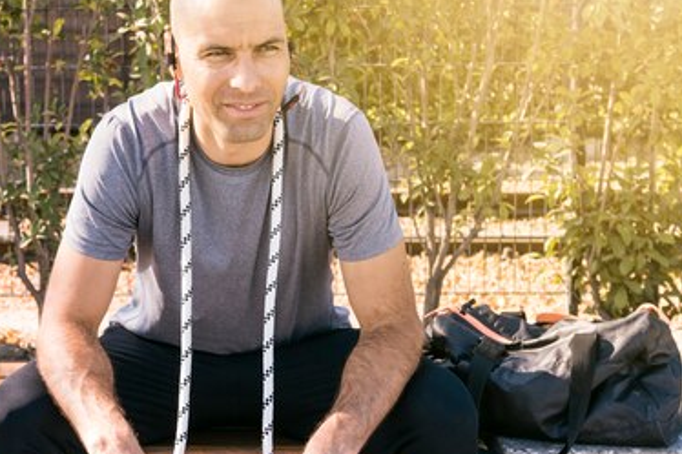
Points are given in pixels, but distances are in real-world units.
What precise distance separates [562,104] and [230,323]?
2.17 m

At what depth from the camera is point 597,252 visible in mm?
5210

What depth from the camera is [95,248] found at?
3.17 meters

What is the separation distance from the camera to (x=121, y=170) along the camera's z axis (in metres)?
3.23

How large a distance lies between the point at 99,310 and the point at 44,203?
2.15 metres

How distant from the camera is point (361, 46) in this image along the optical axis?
5180mm

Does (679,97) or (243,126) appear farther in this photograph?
(679,97)

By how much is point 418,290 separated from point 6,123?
6.11ft

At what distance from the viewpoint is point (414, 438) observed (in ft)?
10.1

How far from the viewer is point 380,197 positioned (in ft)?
10.7

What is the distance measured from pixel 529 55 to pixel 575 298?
35.8 inches

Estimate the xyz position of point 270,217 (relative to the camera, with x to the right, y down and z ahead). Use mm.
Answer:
(-147, -19, 3272)

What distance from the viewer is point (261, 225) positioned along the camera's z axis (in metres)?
3.28

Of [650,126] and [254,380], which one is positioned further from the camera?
[650,126]

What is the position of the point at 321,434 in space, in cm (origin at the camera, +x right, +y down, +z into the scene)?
(-4, 40, 299)

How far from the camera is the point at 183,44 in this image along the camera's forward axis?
3171 millimetres

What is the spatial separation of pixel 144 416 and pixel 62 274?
0.35 meters

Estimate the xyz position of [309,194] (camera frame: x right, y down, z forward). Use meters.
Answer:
(-0.07, -0.07, 3.26)

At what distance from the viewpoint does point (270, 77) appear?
311 cm

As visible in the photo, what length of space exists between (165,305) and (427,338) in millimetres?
661
